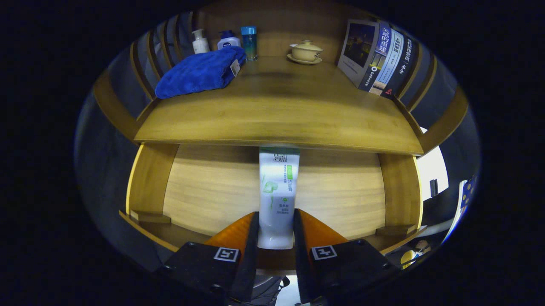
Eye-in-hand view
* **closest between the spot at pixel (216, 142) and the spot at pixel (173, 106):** The spot at pixel (216, 142)
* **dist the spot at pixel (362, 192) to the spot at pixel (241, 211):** 26.1 centimeters
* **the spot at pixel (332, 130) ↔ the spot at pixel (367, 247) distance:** 16.1 centimeters
